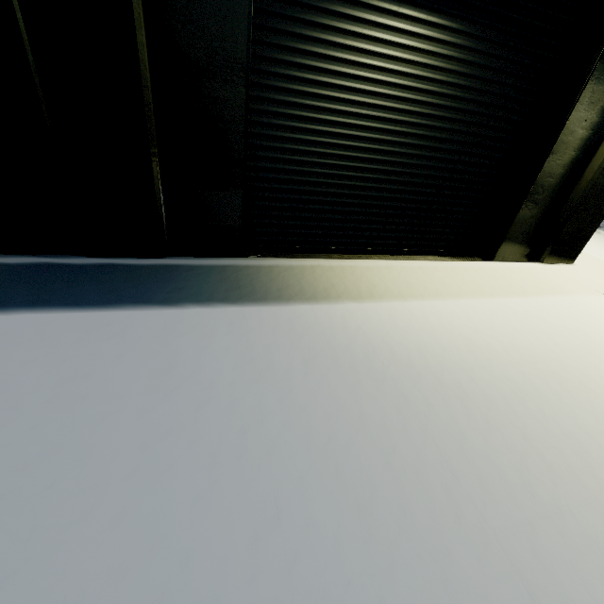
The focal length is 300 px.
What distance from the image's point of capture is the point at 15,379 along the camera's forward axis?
2260mm

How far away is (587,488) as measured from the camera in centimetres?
218

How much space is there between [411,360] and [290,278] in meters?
1.89

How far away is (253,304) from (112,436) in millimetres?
1868

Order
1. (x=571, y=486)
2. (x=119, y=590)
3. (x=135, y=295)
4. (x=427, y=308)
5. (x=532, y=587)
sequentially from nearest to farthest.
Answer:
(x=119, y=590) → (x=532, y=587) → (x=571, y=486) → (x=135, y=295) → (x=427, y=308)

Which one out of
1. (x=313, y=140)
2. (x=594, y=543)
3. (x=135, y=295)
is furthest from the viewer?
(x=313, y=140)

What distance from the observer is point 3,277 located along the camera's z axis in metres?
3.27

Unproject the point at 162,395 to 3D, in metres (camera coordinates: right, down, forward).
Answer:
(-1.07, 0.72, 2.33)

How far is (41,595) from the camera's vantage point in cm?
137

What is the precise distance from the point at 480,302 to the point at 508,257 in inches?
101

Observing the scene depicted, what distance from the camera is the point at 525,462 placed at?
2.27 metres

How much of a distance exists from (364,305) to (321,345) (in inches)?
42.0

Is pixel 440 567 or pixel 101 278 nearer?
pixel 440 567

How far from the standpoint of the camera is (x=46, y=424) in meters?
2.01

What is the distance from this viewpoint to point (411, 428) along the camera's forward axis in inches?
94.0

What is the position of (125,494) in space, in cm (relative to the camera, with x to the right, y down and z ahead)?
(-102, 111, 174)

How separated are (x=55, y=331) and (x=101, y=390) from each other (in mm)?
922

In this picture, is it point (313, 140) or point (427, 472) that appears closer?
point (427, 472)

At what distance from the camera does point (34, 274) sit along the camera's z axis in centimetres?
340

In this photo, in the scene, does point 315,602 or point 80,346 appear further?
point 80,346

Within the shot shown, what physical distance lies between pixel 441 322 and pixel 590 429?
5.31 feet

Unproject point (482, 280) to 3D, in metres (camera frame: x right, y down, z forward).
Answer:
(2.99, -0.35, 5.00)

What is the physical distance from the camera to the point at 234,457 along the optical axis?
78.9 inches
